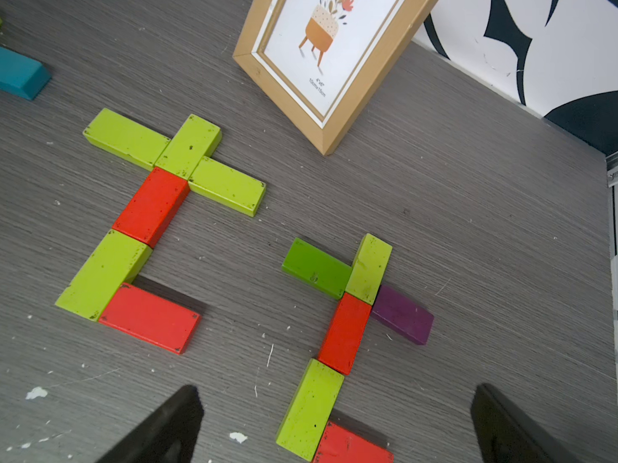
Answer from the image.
How long do you think the red block at (139,314) is in cm? Leave out the unit. 6.1
Wider than 1 centimeter? I mean the lime green rectangular block at (113,133). True or false? True.
How long is the purple block at (394,310) physically in cm? Leave out the unit. 5.9
Width of the purple block at (394,310) please. Answer in cm. Leave out the unit. 3.1
